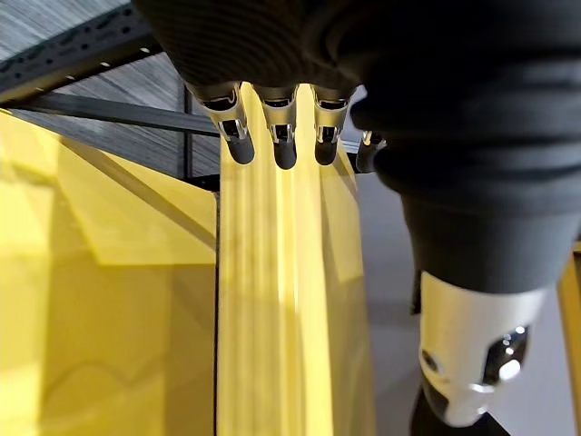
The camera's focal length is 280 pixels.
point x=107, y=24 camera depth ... 29.6 cm
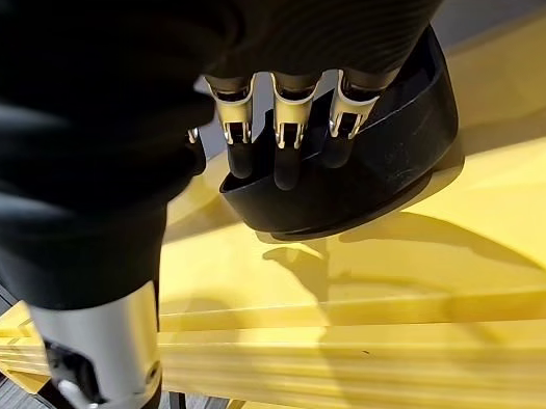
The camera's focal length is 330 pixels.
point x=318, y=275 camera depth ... 17.6 cm
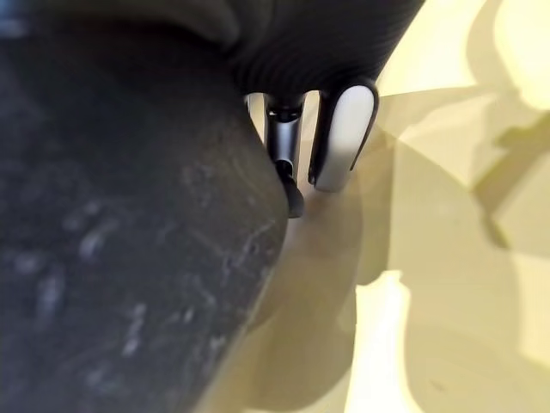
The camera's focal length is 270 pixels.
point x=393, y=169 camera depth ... 12.9 cm
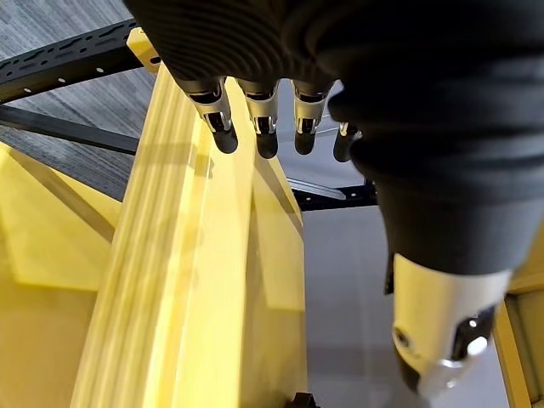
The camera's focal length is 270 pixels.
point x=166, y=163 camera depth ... 19.3 cm
